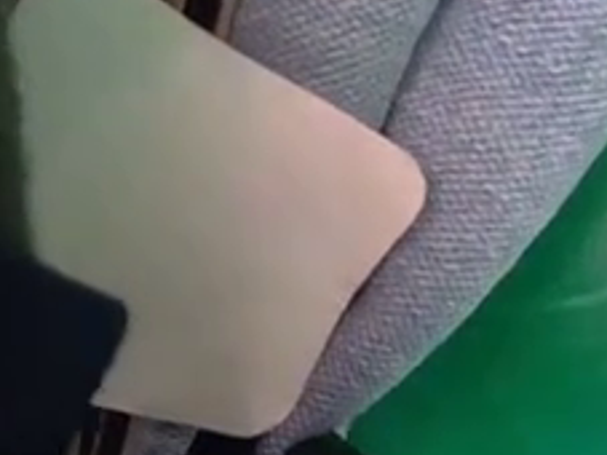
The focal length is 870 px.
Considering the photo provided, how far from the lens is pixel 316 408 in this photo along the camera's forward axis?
0.322 feet

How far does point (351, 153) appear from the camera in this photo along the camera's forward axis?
3.59 inches

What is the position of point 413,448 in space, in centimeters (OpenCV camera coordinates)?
(1.5, 3.0, 12.0)

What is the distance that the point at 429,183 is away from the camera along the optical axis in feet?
0.314

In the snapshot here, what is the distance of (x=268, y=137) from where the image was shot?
8.9 cm

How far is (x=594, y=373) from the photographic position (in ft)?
0.368

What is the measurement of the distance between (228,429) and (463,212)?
3.4 centimetres

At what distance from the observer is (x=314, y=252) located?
9.2 centimetres

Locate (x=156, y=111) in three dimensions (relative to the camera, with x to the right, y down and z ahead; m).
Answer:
(-0.015, -0.011, 0.085)

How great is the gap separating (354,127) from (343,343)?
2.4cm

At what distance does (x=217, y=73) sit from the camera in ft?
0.282

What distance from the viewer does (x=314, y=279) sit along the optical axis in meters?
0.093

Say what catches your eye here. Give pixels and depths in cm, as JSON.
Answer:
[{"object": "pale label", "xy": [201, 194], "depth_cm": 8.8}]
